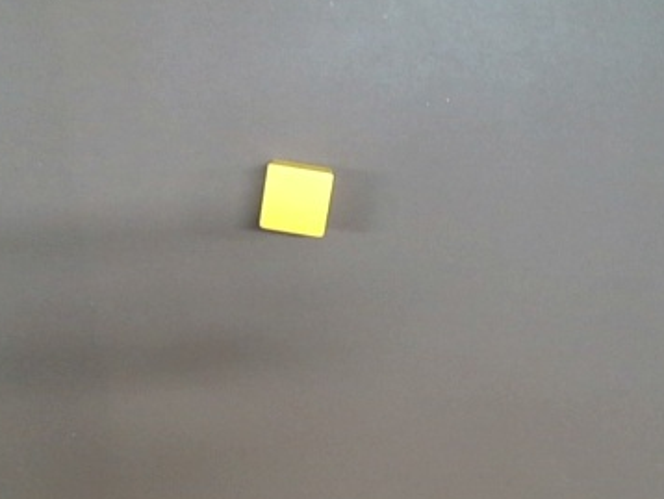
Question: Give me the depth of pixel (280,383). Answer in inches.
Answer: 24.5 inches

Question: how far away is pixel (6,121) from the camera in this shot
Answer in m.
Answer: 0.577 meters

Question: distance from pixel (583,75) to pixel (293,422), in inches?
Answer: 14.7 inches

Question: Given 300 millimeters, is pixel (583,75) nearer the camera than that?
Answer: no

